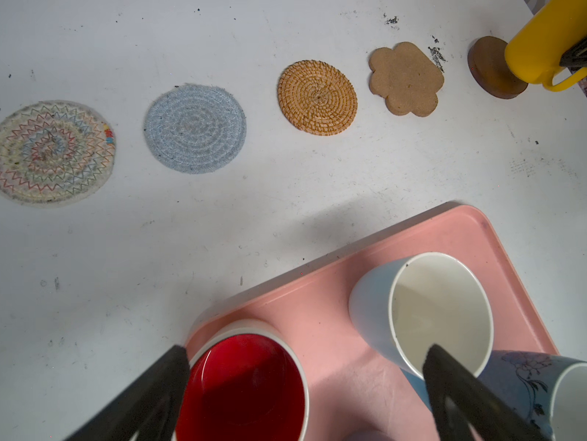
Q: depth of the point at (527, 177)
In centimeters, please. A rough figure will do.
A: 36 centimeters.
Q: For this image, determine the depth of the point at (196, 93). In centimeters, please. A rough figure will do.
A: 29 centimeters.
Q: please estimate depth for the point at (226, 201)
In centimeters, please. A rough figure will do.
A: 27 centimeters.
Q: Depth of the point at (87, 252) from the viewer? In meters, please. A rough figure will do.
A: 0.24 meters.
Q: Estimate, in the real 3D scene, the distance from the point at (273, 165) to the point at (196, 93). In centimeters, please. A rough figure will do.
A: 12 centimeters.
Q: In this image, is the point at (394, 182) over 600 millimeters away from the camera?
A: No.
